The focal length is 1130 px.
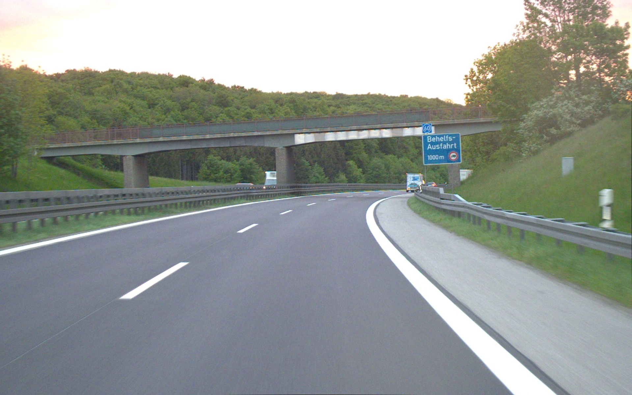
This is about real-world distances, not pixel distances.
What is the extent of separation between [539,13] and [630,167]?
118 ft

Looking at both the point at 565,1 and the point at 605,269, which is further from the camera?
the point at 565,1

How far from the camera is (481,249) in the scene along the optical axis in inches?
952

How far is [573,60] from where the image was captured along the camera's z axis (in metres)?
71.1

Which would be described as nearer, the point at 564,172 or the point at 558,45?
the point at 564,172

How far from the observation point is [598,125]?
213 ft

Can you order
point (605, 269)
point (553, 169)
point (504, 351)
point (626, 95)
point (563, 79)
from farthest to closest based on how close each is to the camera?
1. point (563, 79)
2. point (626, 95)
3. point (553, 169)
4. point (605, 269)
5. point (504, 351)

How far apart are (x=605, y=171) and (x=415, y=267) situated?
2380 cm

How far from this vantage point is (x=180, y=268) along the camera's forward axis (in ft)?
60.7

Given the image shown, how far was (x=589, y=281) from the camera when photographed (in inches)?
625

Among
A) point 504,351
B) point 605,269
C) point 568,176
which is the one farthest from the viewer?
point 568,176

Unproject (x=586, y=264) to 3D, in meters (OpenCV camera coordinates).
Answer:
(4.11, 1.06, 16.99)

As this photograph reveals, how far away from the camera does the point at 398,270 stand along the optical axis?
1873cm

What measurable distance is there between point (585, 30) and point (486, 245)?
47.8 metres

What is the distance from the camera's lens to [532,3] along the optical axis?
240 ft

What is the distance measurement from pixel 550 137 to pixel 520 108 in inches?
259

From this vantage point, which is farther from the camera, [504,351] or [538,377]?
[504,351]

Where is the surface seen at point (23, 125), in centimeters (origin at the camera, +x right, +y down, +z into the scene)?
(-1977, -458, 7683)

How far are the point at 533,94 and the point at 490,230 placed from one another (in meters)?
49.2

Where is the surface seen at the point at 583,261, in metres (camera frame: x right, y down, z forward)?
(4.21, 1.06, 17.60)

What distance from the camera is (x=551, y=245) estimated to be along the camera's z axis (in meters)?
21.4

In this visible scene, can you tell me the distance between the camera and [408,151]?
73.9 m

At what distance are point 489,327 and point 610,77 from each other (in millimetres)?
66144
